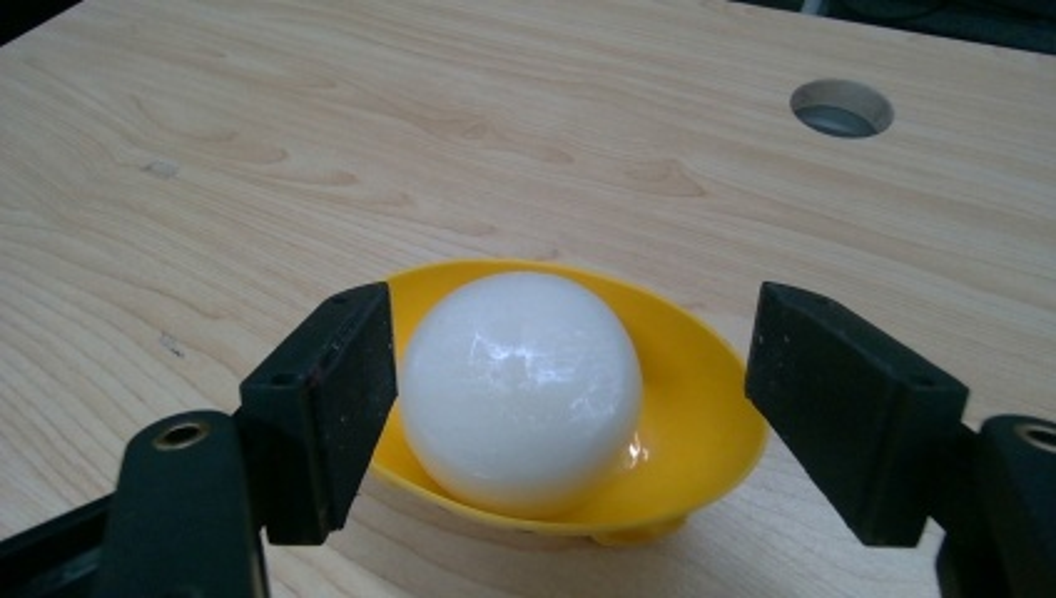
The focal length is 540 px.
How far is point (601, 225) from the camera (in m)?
0.249
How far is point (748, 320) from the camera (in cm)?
21.5
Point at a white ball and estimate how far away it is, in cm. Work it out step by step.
Location: (519, 367)
Edge pixels: (434, 477), (607, 304)
Span in the image = sqrt((607 - 434)**2 + (477 - 304)**2) = 245 px
Actual span ~ 6.3 cm
Depth = focal length * actual span / span in the image = 540 * 6.3 / 245 = 13.9 cm
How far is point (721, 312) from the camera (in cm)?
21.7
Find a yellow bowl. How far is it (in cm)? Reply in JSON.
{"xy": [693, 452], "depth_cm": 14.8}
